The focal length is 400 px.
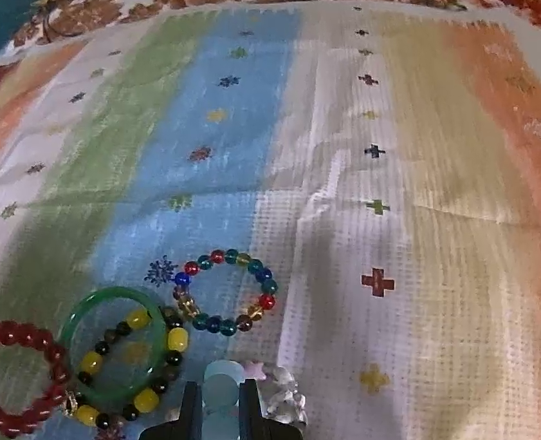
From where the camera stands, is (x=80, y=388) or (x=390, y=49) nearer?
(x=80, y=388)

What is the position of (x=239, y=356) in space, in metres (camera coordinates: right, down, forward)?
(-0.017, 0.075, 0.209)

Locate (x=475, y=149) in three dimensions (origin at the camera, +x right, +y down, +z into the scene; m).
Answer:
(0.170, -0.066, 0.296)

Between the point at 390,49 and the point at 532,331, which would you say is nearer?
the point at 532,331

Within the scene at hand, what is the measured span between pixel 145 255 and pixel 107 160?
0.428ft

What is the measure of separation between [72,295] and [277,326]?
5.90 inches

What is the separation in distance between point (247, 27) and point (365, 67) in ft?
0.619

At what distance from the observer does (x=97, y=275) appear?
26.2cm

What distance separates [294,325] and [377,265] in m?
0.064

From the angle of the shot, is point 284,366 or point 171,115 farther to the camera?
point 171,115

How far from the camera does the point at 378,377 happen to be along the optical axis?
7.49 inches

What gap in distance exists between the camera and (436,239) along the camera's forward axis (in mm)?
242

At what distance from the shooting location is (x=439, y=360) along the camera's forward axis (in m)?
0.193

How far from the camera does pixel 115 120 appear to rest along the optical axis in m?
0.387

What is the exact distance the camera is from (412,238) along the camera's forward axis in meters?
0.244

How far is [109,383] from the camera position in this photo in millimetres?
209

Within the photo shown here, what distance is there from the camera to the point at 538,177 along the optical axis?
0.903 feet
